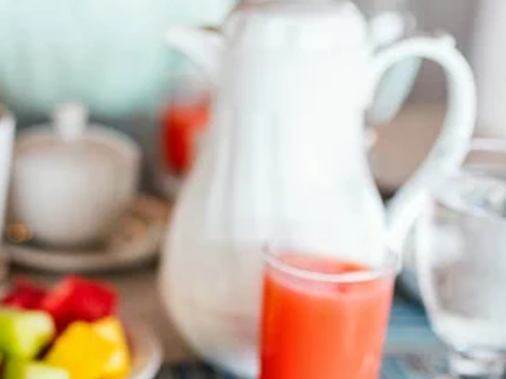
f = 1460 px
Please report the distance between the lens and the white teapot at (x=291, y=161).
The depth of the white teapot at (x=291, y=161) is 759 millimetres.
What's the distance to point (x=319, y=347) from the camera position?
The camera sees point (x=319, y=347) at a depth of 724 millimetres.
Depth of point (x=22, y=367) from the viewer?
Along the camera's viewing axis, point (x=22, y=367) is 751 millimetres out.
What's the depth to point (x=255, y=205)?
Point (x=255, y=205) appears at a camera distance of 769 millimetres.
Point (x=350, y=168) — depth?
Seen from the camera, point (x=350, y=168) lies at a depth of 766 millimetres.
